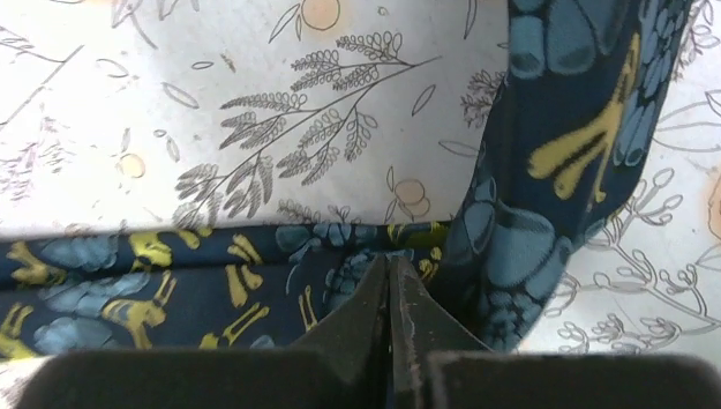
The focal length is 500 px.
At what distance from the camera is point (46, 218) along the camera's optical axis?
202 mm

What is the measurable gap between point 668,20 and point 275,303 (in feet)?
0.454

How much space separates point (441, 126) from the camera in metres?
0.149

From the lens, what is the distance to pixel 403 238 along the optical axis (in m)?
0.164

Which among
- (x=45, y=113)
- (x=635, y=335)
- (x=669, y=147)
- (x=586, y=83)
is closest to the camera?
(x=586, y=83)

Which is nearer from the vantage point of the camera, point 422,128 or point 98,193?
point 422,128

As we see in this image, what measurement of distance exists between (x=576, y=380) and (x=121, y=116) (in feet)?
0.579

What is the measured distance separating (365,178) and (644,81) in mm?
85

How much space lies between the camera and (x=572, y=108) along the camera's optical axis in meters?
0.086

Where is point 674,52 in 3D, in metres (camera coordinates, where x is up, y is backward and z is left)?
(0.037, -0.117, -0.077)

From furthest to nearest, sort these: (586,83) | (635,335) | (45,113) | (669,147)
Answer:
(45,113), (635,335), (669,147), (586,83)

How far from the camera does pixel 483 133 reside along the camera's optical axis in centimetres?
13.8

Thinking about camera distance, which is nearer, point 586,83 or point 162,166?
point 586,83

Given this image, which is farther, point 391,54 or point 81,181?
point 81,181

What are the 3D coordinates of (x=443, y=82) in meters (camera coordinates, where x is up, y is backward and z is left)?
(0.035, -0.143, -0.024)

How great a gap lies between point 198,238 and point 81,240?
0.169ft

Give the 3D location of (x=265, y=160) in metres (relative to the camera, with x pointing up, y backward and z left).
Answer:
(0.015, -0.168, 0.031)

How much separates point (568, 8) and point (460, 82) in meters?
0.063

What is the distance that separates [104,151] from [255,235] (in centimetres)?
6.1

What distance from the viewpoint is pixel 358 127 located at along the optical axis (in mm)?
155

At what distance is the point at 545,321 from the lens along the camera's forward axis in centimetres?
16.6

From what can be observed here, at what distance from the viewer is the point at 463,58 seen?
0.139m

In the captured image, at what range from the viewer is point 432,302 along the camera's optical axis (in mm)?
104
